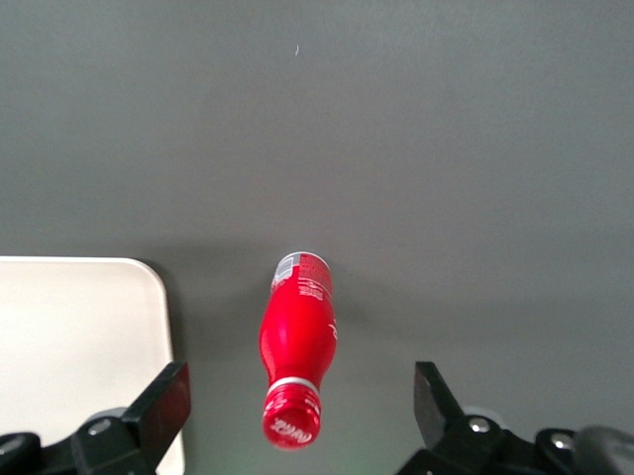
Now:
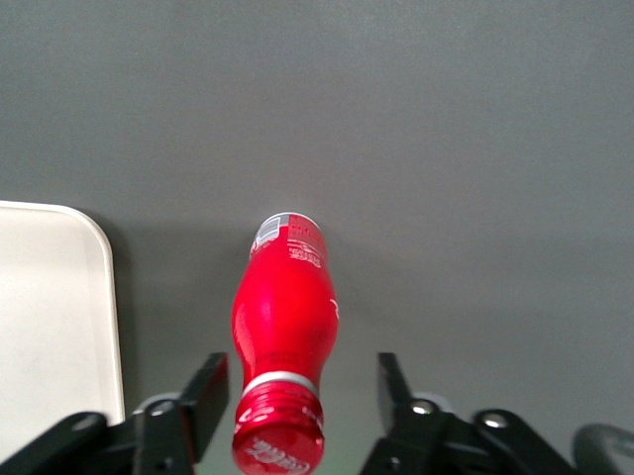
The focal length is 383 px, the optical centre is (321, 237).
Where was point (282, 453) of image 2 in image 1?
[293, 428]
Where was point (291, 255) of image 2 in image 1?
[300, 292]
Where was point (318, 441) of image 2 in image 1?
[316, 421]
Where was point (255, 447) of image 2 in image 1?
[276, 424]
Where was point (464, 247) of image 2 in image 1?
[445, 271]
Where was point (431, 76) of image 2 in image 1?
[406, 139]
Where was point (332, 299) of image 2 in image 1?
[330, 324]
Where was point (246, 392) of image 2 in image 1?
[270, 391]
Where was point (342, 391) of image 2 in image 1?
[353, 392]
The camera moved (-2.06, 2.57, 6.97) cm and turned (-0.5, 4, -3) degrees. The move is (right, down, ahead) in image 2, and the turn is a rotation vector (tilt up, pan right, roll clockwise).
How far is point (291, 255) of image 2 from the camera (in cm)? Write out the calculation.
In image 1: (300, 292)
Lens distortion: small
Corrected for the turn = (300, 292) rotated by (0.5, -4, 3) degrees = (270, 287)
Parallax in y = 287 - 255 = 32 px
Pixels from centre = 287 - 237 = 50 px
Depth = (focal length * move down - pixels from centre * move ahead) / parallax = (383 * 2.57 - 50 * 6.97) / 32 = (984.31 - 348.5) / 32 = 635.81 / 32 = 19.9 cm
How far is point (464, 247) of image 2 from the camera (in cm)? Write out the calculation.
In image 1: (445, 271)
Lens distortion: small
Corrected for the turn = (445, 271) rotated by (0.5, -4, 3) degrees = (414, 273)
Parallax in x = 414 - 464 = -50 px
Pixels from centre = 414 - 321 = 93 px
Depth = (focal length * move right - pixels from centre * move ahead) / parallax = (383 * (-2.06) - 93 * 6.97) / (-50) = (-788.98 - 648.21) / (-50) = -1437.19 / (-50) = 28.7 cm
